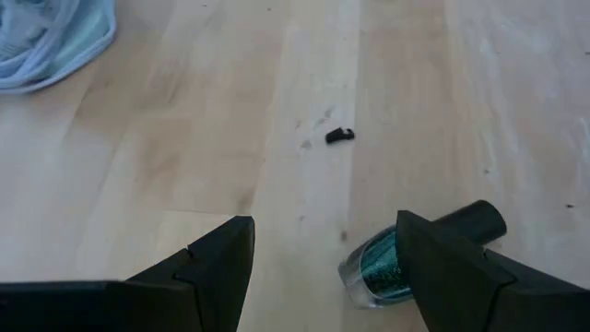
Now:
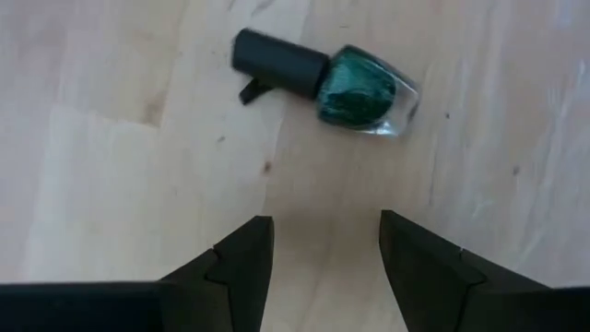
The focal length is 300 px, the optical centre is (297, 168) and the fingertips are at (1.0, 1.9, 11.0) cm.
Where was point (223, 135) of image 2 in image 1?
[303, 214]
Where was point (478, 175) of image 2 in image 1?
[535, 215]
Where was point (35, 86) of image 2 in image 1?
[154, 196]
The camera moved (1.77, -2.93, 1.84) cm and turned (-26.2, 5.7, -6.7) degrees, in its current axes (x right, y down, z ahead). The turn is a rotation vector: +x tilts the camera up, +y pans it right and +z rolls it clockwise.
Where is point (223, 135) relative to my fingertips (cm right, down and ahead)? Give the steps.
Match in image 1: (303, 214)
Lens distortion: small
With the camera's turn undone = (303, 214) rotated by (26.2, -5.7, 6.7) degrees = (275, 72)
Shift in y = 72 - 135 = -63 px
Pixels from centre = 72 - 168 = -96 px
Depth = (focal length * move down - pixels from centre * move ahead) / shift = (300 * (-2.93) - (-96) * 1.84) / (-63) = (-879 - (-176.64)) / (-63) = -702.36 / (-63) = 11.1 cm
Right of the camera = (x - centre x) * depth / focal length = (223 - 297) * 11.1 / 300 = -2.7 cm
Down from the camera = (y - centre y) * depth / focal length = (135 - 168) * 11.1 / 300 = -1.2 cm
From the fingertips = (right, down, depth) - fingertips = (-2.7, -1.2, 11.1) - (1.0, 1.9, 11.0) = (-3.7, -3.1, 0.1) cm
Would closing now pinch that exact spot? no
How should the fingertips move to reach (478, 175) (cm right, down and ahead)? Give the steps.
Match in image 1: (535, 215)
Lens distortion: small
With the camera's turn undone = (535, 215) rotated by (26.2, -5.7, 6.7) degrees = (494, 101)
Shift in y = 101 - 175 = -74 px
Pixels from centre = 101 - 168 = -67 px
Depth = (focal length * move down - pixels from centre * move ahead) / shift = (300 * (-2.93) - (-67) * 1.84) / (-74) = (-879 - (-123.28)) / (-74) = -755.72 / (-74) = 10.2 cm
Right of the camera = (x - centre x) * depth / focal length = (478 - 297) * 10.2 / 300 = 6.2 cm
Down from the camera = (y - centre y) * depth / focal length = (175 - 168) * 10.2 / 300 = 0.2 cm
From the fingertips = (right, down, depth) - fingertips = (6.2, 0.2, 10.2) - (1.0, 1.9, 11.0) = (5.2, -1.7, -0.8) cm
Would closing now pinch that exact spot? no
